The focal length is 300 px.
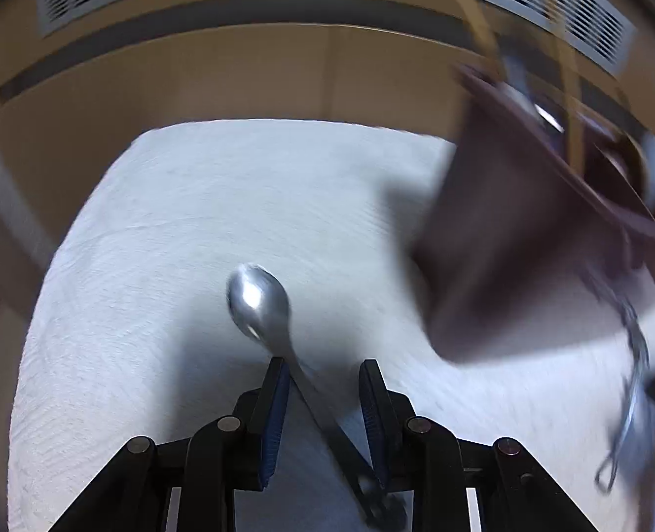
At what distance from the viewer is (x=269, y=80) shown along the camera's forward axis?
22.5cm

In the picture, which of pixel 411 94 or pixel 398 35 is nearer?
pixel 398 35

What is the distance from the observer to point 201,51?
7.72 inches

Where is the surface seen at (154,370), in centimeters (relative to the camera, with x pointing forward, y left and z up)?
(11.2, 7.6, -4.5)

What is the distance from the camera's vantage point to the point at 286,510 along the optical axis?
0.086 metres

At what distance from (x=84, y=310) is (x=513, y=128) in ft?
0.647

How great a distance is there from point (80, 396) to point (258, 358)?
9.3cm

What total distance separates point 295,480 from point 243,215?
13.9cm

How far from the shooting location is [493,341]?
104 millimetres

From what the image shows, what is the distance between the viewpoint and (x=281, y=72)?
219 millimetres

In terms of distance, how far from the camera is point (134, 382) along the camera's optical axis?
107 mm

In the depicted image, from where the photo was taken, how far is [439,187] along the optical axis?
128 mm

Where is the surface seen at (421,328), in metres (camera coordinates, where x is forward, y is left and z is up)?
(0.137, -0.045, -0.029)

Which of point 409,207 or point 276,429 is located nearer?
point 276,429

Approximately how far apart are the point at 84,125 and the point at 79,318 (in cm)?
26.3

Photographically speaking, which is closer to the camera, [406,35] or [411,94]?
[406,35]

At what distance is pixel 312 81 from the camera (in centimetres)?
22.7

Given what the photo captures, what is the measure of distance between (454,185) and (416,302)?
0.198ft

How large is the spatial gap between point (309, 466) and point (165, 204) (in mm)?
166

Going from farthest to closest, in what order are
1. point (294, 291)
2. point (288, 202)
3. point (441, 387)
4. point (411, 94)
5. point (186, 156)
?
point (411, 94) > point (186, 156) > point (288, 202) > point (294, 291) > point (441, 387)

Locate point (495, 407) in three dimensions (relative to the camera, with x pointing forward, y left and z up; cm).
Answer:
(11.5, -8.0, -6.5)

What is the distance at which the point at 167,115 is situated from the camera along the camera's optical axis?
0.797 ft

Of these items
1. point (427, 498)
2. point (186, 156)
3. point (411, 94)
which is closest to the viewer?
point (427, 498)
